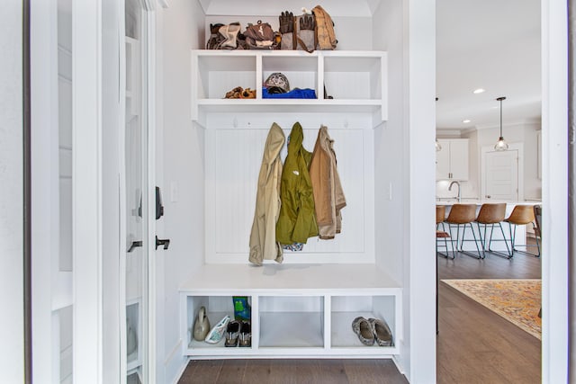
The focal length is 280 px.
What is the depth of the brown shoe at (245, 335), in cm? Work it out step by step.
Edge pixels: (245, 321), (244, 347)
Physical size across the line of sight: about 16.8 cm
Apparent size = sqrt((245 - 244)^2 + (347 - 321)^2) = 26 px
Depth = focal length * physical size / apparent size = 280 * 16.8 / 26 = 180.9 cm
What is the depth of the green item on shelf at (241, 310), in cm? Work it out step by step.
Edge pixels: (241, 296), (241, 321)
Physical size across the line of sight: about 18.2 cm
Apparent size = 321 - 296 = 25 px
Depth = focal length * physical size / apparent size = 280 * 18.2 / 25 = 203.8 cm
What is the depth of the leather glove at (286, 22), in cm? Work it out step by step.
Edge pixels: (286, 10), (286, 33)
Physical size across the line of sight: about 16.0 cm
Apparent size = 33 - 10 = 23 px
Depth = focal length * physical size / apparent size = 280 * 16.0 / 23 = 194.8 cm
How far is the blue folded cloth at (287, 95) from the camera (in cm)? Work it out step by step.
Edge pixels: (262, 93), (316, 93)
Physical size across the line of sight: about 38.0 cm
Apparent size = 316 - 262 = 54 px
Depth = focal length * physical size / apparent size = 280 * 38.0 / 54 = 197.0 cm
